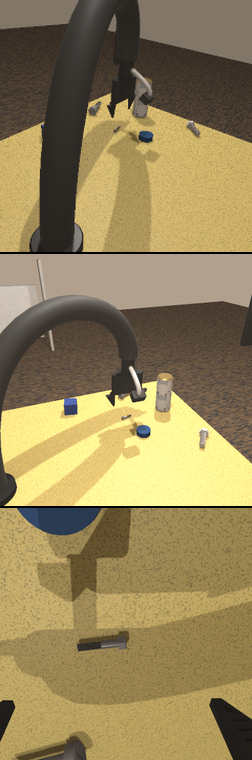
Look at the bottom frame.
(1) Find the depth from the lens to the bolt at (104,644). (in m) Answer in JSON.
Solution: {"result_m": 0.144}
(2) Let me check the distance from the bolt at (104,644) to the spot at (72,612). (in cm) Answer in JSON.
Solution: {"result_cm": 3.2}
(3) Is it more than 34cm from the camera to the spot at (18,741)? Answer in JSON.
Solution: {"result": false}
